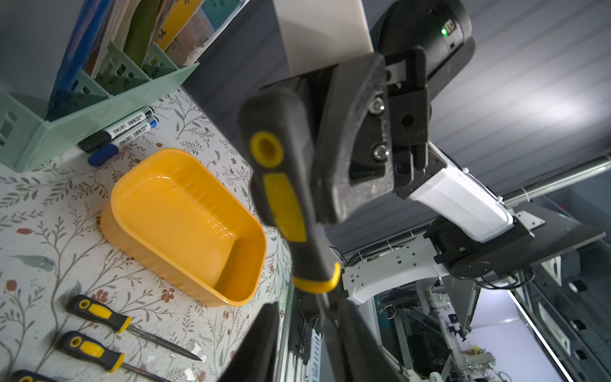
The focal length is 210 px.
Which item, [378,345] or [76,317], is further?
[76,317]

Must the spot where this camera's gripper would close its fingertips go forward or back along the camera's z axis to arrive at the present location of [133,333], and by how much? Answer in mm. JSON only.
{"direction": "forward", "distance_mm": 159}

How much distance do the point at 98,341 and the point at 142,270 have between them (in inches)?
3.21

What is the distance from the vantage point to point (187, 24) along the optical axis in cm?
37.1

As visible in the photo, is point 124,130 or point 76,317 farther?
point 124,130

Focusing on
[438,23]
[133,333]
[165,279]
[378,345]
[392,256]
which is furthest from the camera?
[392,256]

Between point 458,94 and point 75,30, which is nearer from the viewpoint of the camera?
point 75,30

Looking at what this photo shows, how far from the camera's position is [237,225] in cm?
42.8

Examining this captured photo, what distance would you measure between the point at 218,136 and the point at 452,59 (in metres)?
0.50

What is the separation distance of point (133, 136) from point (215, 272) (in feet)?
0.81

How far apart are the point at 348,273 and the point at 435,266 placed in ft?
0.59

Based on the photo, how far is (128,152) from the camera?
0.34 metres

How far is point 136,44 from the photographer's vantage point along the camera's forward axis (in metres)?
0.32

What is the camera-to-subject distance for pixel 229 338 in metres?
0.35

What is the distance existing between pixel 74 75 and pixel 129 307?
0.26m

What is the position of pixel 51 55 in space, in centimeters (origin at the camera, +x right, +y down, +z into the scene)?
(-23.5, -11.8, 19.8)

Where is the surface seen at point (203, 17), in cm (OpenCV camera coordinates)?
(-17.3, -27.6, 36.5)

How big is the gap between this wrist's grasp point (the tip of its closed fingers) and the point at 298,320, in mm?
456

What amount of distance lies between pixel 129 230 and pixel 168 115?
28.2 cm

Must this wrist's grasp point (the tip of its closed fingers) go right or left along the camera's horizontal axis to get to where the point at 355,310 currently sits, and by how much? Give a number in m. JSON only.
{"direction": "right", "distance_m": 0.020}

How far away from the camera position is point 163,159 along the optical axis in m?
0.33

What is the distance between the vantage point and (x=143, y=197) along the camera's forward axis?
0.33 metres

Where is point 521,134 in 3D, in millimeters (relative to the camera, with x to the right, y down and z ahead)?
(568, -139, 561)

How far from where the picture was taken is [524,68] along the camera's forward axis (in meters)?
0.48

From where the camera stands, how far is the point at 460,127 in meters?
0.56

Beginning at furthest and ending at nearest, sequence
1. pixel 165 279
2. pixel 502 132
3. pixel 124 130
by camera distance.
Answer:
pixel 502 132 > pixel 124 130 > pixel 165 279

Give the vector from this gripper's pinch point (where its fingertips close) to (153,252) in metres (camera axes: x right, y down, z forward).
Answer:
(-0.178, 0.017, 0.156)
